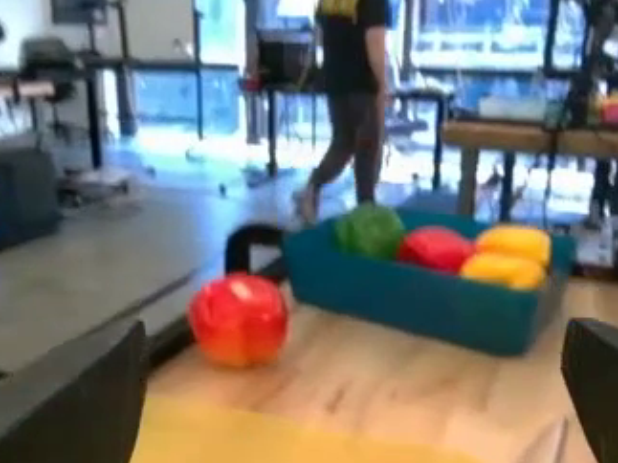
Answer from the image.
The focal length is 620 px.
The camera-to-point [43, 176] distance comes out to 3.52 metres.
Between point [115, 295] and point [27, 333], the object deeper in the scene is point [115, 295].
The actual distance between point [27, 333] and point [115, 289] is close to 0.52 metres.
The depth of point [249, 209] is 4.23 metres.
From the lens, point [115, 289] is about 2.86 metres away.
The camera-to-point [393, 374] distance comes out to 0.50 metres.
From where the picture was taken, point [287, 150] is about 5.35 metres away.
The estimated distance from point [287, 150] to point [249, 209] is 1.26 metres.
